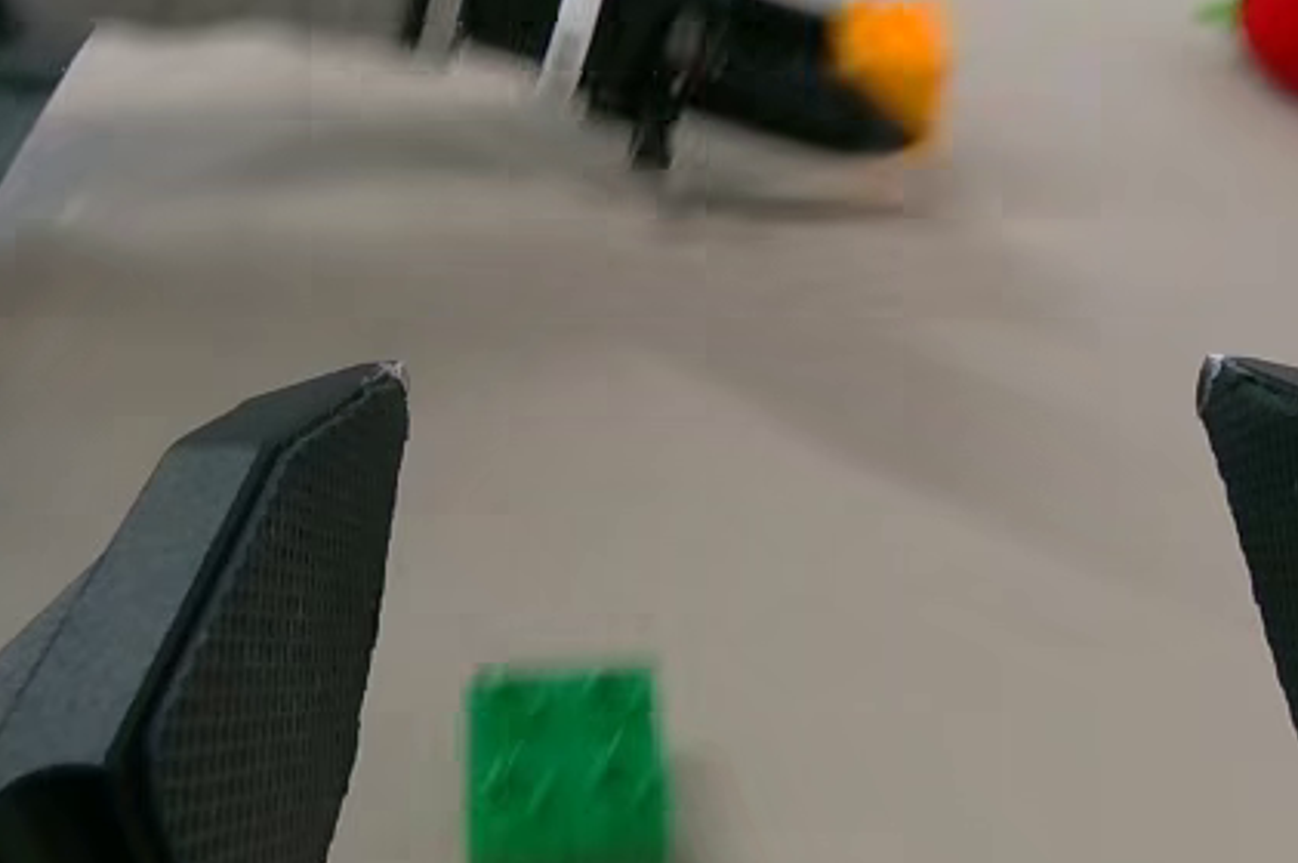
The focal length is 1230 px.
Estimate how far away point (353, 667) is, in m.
0.085
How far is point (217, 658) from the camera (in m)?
0.064
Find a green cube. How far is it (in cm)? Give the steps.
Position in the image: (565, 852)
Endpoints: (467, 815), (670, 815)
Span in pixels = 670 - 467 = 203 px
Real span: about 3.0 cm
Depth = focal length * real span / span in pixels = 1230 * 3.0 / 203 = 18.2 cm
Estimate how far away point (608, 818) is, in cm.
17.8
